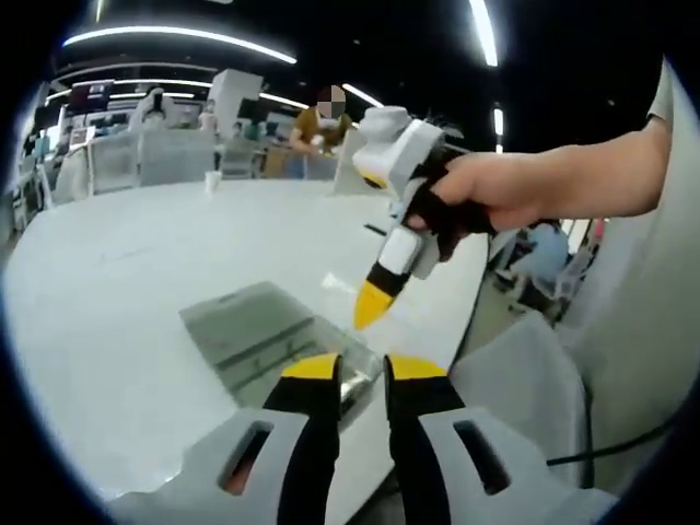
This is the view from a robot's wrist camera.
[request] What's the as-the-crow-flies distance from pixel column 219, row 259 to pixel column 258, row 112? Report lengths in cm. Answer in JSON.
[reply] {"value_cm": 379.5}
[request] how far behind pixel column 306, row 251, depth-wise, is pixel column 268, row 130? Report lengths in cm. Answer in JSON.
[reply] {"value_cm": 373.8}
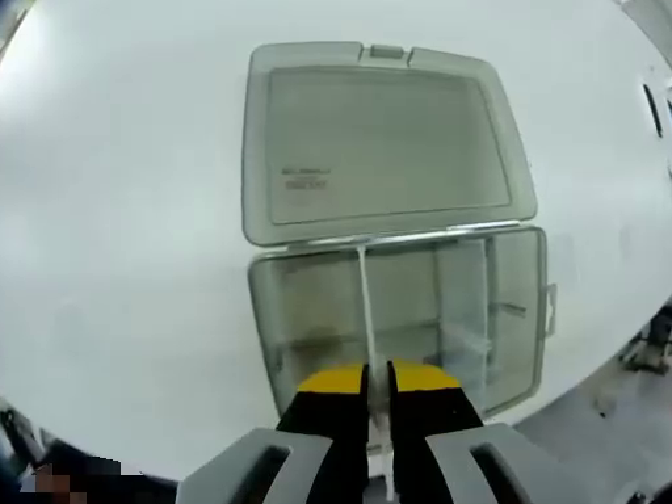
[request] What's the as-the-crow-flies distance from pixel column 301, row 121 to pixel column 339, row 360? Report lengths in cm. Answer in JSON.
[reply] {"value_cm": 14.3}
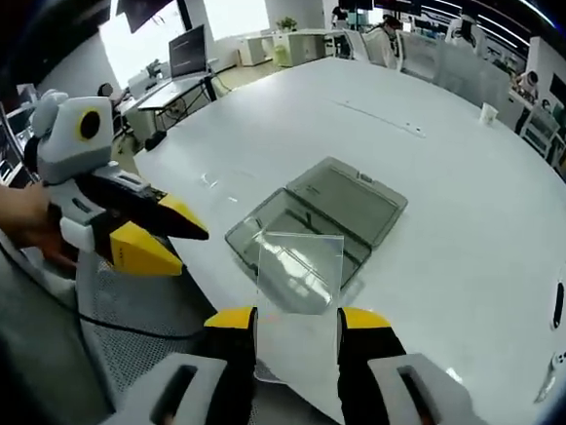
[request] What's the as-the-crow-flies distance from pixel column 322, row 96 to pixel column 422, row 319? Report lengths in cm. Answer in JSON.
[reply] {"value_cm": 66.5}
